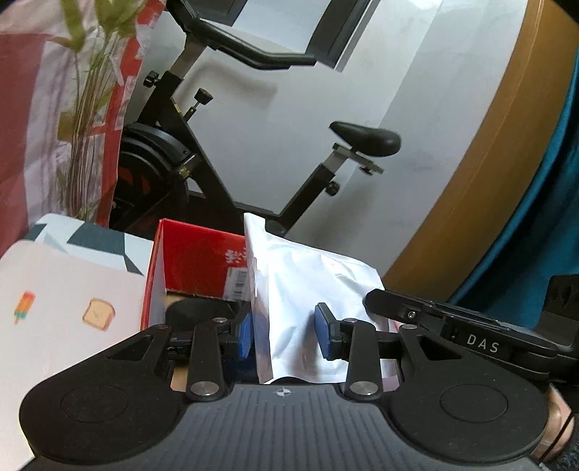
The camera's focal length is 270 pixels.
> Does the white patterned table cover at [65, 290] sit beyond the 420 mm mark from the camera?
no
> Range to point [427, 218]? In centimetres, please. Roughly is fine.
That's 70 cm.
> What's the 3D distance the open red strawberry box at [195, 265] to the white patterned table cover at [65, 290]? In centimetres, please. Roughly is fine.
Just about 20 cm.
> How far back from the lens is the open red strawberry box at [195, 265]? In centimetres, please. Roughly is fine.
Looks like 34 cm.
